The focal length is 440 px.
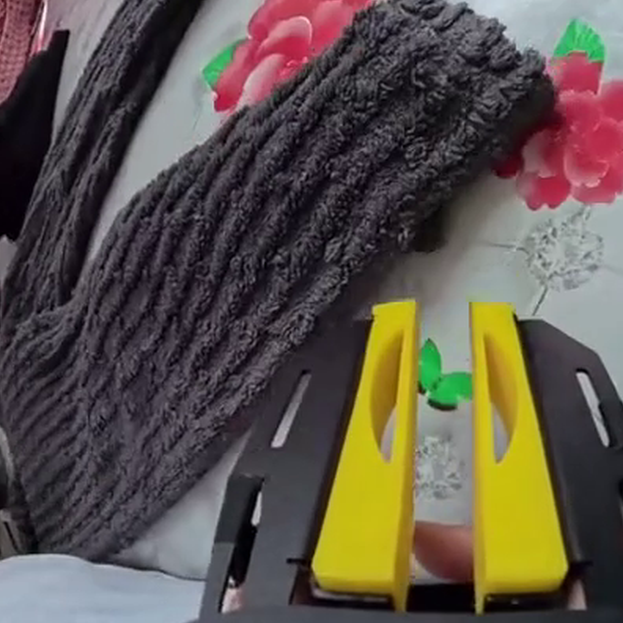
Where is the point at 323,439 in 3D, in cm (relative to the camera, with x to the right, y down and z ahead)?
(0.2, 2.4, 8.3)

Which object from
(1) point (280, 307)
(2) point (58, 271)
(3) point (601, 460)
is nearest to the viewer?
(3) point (601, 460)

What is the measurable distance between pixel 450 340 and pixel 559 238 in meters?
0.064

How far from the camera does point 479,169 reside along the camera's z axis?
162 mm

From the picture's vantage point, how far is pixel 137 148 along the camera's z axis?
414mm

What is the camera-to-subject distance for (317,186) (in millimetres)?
195

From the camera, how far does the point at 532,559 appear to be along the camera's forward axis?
2.14 inches

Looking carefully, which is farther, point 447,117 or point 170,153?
point 170,153

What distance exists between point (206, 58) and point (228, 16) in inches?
1.56

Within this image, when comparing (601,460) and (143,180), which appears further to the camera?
(143,180)

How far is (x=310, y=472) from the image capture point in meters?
0.077

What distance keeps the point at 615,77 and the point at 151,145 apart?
0.377 m

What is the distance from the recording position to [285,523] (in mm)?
69

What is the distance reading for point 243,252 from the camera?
22.7 cm

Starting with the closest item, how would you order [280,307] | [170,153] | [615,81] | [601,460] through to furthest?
1. [601,460]
2. [615,81]
3. [280,307]
4. [170,153]

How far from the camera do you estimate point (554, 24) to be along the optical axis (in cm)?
15.1

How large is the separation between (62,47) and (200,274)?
828mm

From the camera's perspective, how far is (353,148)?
0.598ft

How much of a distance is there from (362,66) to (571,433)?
0.548ft

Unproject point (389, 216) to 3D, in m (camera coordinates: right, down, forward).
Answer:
(0.031, -0.039, 0.178)

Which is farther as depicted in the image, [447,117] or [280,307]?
[280,307]

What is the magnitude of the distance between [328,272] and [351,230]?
0.077 ft

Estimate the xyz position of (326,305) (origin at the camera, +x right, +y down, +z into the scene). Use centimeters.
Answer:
(0.7, -0.3, 21.0)
